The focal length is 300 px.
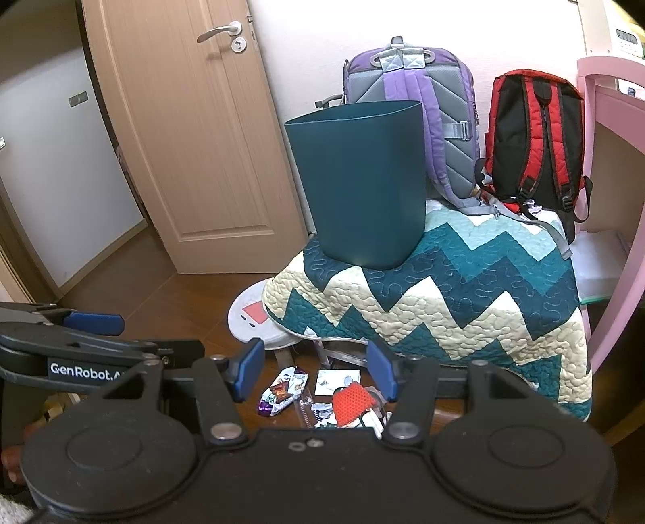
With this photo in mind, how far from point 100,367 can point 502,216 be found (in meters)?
0.78

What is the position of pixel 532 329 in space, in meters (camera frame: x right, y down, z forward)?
(0.368, 0.098, 0.410)

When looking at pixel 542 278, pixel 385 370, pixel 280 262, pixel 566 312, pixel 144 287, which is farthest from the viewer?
pixel 144 287

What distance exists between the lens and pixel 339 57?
73.7 centimetres

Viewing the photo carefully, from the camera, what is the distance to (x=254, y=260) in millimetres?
1291

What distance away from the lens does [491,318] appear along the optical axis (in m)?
0.44

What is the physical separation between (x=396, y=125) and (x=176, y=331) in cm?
113.0

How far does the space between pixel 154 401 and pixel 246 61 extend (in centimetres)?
100.3

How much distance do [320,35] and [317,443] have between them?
999 mm

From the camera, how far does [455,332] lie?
19.58 inches

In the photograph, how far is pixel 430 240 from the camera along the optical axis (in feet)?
2.02

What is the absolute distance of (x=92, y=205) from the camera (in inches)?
71.11

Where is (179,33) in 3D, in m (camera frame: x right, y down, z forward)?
(-0.477, -0.827, 0.707)

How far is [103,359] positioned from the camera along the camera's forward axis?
0.322ft

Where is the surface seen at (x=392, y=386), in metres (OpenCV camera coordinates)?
(0.024, 0.037, 0.090)

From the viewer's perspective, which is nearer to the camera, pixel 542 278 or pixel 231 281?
pixel 542 278

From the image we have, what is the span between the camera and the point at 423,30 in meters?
0.57

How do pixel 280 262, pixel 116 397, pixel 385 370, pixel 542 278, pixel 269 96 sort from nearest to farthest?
pixel 116 397, pixel 385 370, pixel 542 278, pixel 269 96, pixel 280 262

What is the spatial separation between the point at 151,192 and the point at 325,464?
1428 mm

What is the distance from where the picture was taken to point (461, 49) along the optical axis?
560mm

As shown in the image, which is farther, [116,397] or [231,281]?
[231,281]

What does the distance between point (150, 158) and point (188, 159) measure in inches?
8.39

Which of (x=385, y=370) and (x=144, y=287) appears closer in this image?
(x=385, y=370)
